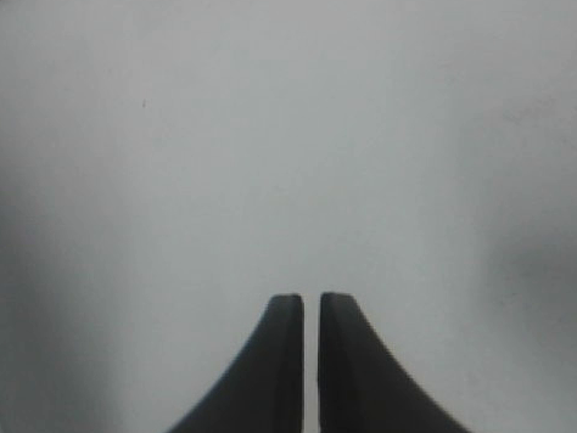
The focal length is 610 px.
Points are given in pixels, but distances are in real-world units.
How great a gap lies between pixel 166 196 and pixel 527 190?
0.15 meters

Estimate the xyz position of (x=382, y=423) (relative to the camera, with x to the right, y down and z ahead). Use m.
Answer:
(0.011, 0.025, 0.075)

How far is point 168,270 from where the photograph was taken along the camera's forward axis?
262 millimetres

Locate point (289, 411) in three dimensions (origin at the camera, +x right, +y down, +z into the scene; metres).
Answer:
(0.000, 0.025, 0.081)

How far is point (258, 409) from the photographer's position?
78 mm

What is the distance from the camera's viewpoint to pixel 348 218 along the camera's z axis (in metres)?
0.22

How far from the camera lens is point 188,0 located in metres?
0.26

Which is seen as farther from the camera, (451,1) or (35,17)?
(35,17)

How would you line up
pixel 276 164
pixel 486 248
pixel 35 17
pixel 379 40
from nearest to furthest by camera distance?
1. pixel 486 248
2. pixel 379 40
3. pixel 276 164
4. pixel 35 17

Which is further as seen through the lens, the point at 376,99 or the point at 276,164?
the point at 276,164

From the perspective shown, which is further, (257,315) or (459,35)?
(257,315)

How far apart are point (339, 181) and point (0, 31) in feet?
0.70

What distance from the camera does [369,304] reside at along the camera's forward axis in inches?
8.30

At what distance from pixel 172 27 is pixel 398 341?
0.16m

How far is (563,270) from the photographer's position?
17.8 centimetres

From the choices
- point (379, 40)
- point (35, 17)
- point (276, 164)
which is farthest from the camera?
point (35, 17)

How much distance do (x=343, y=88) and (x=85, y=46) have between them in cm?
14.2

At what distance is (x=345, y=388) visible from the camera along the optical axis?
8.5cm

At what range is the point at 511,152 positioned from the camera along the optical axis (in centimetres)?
18.6

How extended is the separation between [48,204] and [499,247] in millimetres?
218

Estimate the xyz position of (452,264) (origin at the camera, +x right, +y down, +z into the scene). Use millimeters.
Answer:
(53, 15, 195)

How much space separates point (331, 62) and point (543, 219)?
92mm

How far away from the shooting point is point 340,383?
0.09 m
